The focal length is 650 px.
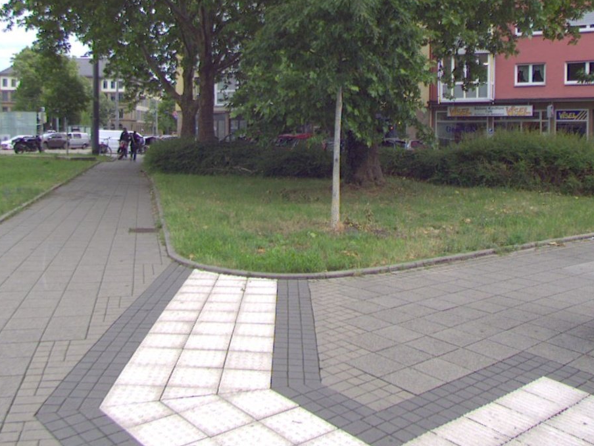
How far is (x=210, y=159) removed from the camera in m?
22.9

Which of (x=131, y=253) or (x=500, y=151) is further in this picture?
(x=500, y=151)

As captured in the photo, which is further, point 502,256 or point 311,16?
point 311,16

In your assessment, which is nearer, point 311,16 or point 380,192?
point 311,16

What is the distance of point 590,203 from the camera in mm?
14304

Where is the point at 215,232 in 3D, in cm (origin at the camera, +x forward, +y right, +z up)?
(867, -108, -11)

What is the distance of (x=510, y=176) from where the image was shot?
57.3 ft

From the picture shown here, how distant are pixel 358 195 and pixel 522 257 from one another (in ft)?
25.7

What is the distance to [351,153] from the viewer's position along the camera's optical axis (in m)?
17.1

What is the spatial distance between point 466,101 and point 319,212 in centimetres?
3081

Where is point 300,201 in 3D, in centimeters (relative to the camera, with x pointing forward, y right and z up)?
(1391, 7, 45)

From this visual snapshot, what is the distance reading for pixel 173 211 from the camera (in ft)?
35.9

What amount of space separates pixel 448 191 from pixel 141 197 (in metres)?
7.65

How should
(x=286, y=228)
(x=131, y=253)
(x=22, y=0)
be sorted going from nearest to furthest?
1. (x=131, y=253)
2. (x=286, y=228)
3. (x=22, y=0)

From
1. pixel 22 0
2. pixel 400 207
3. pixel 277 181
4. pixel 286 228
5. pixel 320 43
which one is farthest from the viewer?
pixel 277 181

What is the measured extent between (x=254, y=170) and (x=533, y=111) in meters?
22.4

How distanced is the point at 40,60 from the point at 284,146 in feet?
31.6

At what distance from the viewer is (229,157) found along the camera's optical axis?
2303 centimetres

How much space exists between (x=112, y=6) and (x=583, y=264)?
1408 cm

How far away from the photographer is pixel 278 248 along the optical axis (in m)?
8.01

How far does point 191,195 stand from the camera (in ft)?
48.3

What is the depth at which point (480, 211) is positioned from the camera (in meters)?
12.8

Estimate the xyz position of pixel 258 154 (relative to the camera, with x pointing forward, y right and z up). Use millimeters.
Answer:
(22513, -1338, 2297)
